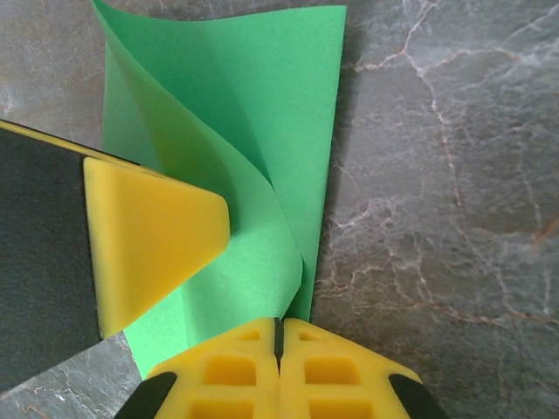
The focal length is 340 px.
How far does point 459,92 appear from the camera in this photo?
6.4 centimetres

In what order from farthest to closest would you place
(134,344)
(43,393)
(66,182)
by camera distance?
(43,393) → (134,344) → (66,182)

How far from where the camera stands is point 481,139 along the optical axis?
0.06m

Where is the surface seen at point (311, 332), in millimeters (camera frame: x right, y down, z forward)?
(7, 30, 81)

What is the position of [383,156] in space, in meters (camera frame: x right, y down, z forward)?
(0.021, -0.011, 0.073)

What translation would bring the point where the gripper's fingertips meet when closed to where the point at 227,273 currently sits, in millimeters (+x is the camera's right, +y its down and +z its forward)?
(-16, -16, 5)

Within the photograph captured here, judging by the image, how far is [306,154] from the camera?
0.08 metres

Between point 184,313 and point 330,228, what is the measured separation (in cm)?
6.0

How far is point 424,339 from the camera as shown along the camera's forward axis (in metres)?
0.07

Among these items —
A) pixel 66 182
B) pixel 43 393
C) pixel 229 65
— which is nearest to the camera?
pixel 66 182

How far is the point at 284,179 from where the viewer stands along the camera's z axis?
0.08 m

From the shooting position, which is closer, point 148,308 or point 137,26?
point 148,308

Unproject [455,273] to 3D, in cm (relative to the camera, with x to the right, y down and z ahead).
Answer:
(3.5, 1.4, 6.9)

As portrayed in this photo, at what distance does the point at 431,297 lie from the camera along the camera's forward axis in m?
0.07

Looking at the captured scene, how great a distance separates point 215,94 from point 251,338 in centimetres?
6.3

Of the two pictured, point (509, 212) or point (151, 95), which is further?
point (151, 95)

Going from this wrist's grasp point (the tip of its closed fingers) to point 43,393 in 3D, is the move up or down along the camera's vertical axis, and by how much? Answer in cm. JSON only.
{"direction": "down", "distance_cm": 7.5}

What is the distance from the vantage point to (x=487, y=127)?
2.45 inches

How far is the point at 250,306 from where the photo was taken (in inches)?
3.77

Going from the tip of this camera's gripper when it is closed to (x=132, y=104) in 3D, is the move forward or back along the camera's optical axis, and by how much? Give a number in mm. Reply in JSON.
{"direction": "forward", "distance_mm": 19}

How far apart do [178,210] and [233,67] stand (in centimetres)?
3.9

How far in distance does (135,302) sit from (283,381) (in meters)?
0.03

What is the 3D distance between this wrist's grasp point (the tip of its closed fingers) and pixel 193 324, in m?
0.03

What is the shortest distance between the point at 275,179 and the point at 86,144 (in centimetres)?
9.3

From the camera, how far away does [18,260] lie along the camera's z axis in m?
0.06
